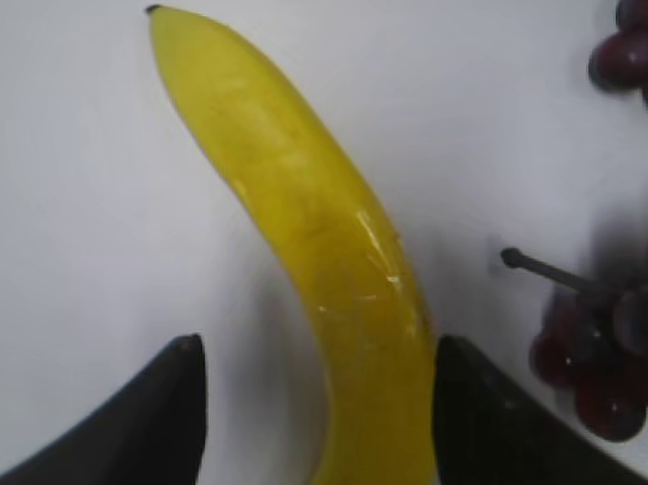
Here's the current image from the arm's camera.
Camera-to-surface at (x=70, y=455) range in inches? A rough figure will do. Return JSON. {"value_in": 3}
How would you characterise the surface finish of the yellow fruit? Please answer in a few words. Smooth and slightly shiny
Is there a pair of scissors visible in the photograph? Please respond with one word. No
please estimate depth for the surface at (x=579, y=52)
Answer in inches. A rough figure will do. Return JSON. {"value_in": 6}
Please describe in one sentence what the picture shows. A yellow banana lies on a pale surface between two dark gripper fingers, with a cluster of dark red grapes at the right edge.
How far back from the lens is the banana @ (x=307, y=225) in inches? A rough figure will do. Return JSON. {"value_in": 5}
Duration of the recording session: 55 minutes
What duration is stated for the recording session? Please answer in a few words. 55 minutes
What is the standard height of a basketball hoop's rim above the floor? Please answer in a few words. 10 feet (about 3.05 metres)
